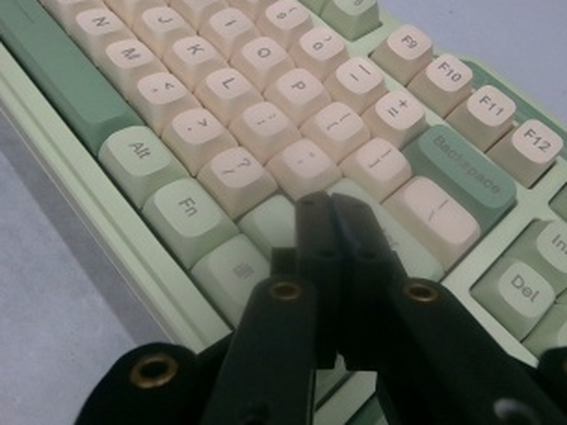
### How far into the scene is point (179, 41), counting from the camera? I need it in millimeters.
140 millimeters

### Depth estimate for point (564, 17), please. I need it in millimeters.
256 millimeters

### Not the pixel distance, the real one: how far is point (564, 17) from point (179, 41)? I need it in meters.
0.255 meters

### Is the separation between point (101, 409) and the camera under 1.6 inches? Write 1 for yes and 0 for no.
0

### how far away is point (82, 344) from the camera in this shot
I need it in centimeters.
11.5 centimeters

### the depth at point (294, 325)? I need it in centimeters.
6.3 centimeters

